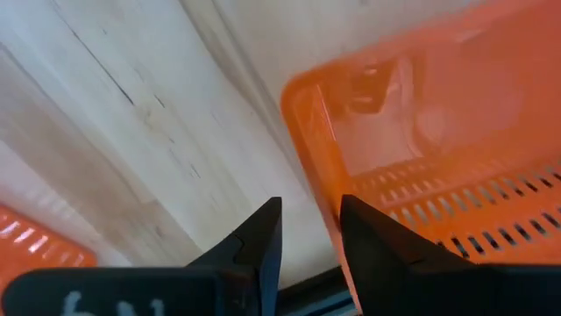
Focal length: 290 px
distance from camera to the surface at (x=88, y=87)?
0.13 metres
What's the distance to the surface at (x=40, y=103) from the camera position?
0.13 metres
When you look at this picture and think about how far things are from the camera, which would you say is nearer, the surface at (x=459, y=272) or the surface at (x=368, y=130)?
the surface at (x=459, y=272)
distance camera the surface at (x=344, y=294)
0.19 metres
